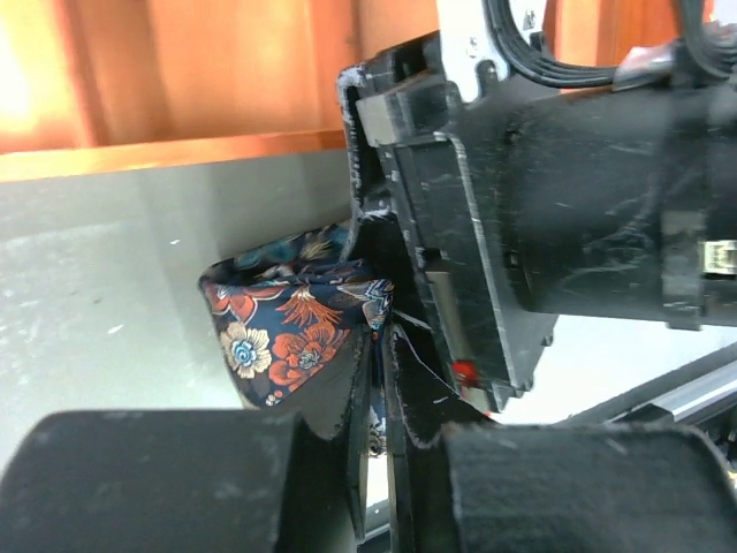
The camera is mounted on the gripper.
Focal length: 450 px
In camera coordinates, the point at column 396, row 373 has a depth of 10.0 centimeters.
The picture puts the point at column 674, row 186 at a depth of 8.1 centimeters.
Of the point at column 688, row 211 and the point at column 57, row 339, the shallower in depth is the point at column 688, row 211.
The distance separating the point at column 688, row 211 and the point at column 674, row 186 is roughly 0.5 centimeters.
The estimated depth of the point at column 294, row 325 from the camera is 14.1 centimeters.
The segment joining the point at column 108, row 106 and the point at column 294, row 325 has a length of 10.5 centimeters.
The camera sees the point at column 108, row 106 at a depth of 15.9 centimeters.
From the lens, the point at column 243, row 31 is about 17.0 centimeters away.
